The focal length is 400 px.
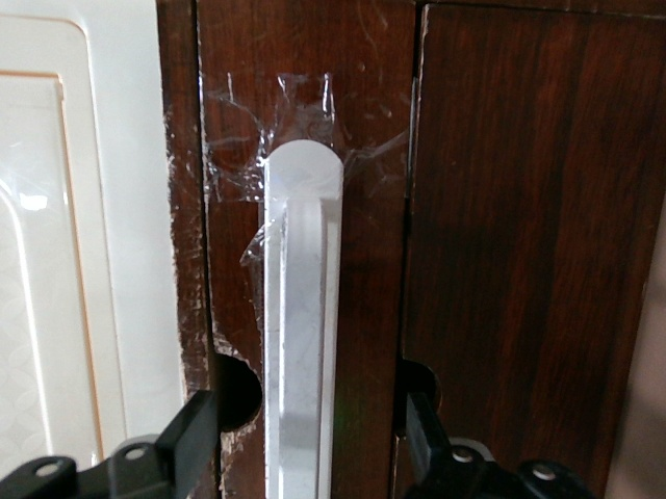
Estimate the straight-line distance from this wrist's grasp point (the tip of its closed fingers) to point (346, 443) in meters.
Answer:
0.047

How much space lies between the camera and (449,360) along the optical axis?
0.183 meters

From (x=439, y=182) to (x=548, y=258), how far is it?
0.199ft

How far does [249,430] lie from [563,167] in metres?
0.177

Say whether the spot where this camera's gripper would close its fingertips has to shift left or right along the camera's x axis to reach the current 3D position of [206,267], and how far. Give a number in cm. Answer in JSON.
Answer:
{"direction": "left", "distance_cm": 4.1}

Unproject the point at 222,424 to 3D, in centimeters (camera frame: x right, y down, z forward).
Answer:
(-5.3, 7.8, 18.5)

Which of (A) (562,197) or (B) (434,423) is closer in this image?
(B) (434,423)

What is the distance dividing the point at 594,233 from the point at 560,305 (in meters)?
0.035

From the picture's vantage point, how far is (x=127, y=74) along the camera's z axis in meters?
0.153

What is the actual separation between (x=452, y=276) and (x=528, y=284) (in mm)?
35

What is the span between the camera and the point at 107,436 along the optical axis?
0.613 feet

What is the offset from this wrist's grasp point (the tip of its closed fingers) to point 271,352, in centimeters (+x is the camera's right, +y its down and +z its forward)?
(-1.5, -1.2, 0.5)

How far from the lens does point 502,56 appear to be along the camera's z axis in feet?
0.496

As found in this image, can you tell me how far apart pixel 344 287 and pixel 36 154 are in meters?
0.133

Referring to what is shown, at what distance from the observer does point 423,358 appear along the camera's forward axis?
181 millimetres

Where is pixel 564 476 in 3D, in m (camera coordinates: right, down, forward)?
(0.055, 0.053, 0.097)

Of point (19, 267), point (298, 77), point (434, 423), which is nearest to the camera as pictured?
point (434, 423)

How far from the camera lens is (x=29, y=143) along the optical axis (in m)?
0.157

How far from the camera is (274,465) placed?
7.13 inches

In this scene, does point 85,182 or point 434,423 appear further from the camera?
point 85,182

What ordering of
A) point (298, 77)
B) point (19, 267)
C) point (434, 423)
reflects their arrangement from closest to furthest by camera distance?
point (434, 423) → point (298, 77) → point (19, 267)

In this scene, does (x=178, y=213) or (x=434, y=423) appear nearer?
(x=434, y=423)

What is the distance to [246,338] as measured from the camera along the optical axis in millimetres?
172

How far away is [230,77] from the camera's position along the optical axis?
14.6 centimetres

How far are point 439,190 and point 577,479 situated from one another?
10.5 centimetres

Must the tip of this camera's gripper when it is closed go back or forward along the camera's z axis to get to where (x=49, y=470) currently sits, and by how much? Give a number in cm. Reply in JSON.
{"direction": "back", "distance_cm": 6.7}

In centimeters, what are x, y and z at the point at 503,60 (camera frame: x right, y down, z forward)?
(6.3, -7.4, 15.2)
